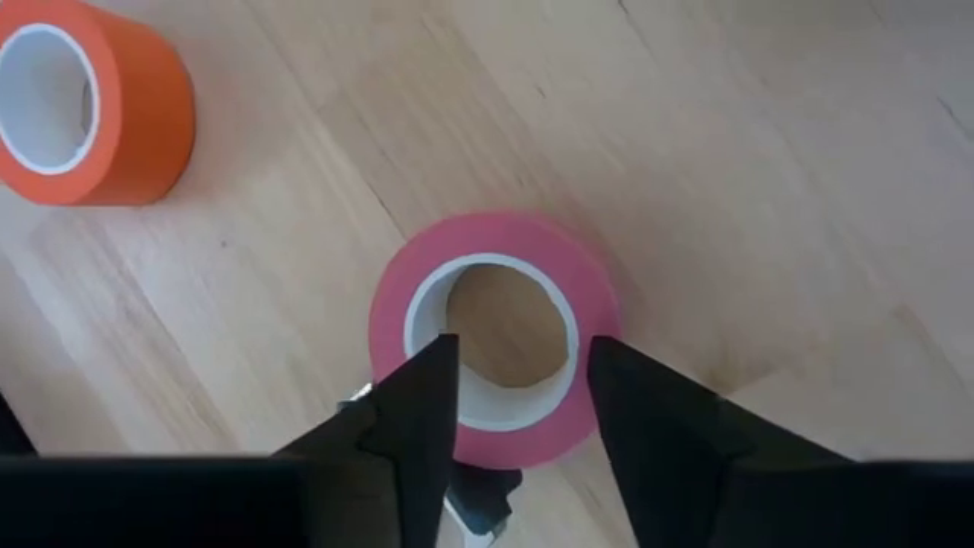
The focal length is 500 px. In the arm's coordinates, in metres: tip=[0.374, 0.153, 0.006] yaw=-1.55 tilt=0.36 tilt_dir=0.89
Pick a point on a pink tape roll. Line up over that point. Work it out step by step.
Pink tape roll: at (525, 423)
Where the gripper would land: (544, 338)
Gap right in the image ~ -0.001 m
Gap up in the image ~ -0.015 m
Image right, in the arm's axes = (cos(yaw), sin(yaw)) = (cos(-1.55), sin(-1.55)) = (0.021, -1.000)
Image up, in the arm's axes = (-sin(yaw), cos(yaw)) = (1.000, 0.021)
Move = gap right * image right + gap up * image up = -0.001 * (0.021, -1.000) + (-0.015) * (1.000, 0.021) = (-0.015, 0.001) m
New position = tip + move = (0.374, 0.153) + (-0.015, 0.001) = (0.359, 0.154) m
Distance to move = sqrt((-0.015)**2 + 0.001**2) = 0.015 m
Lined up before the move (within 0.02 m)? 0.015 < 0.02, so yes
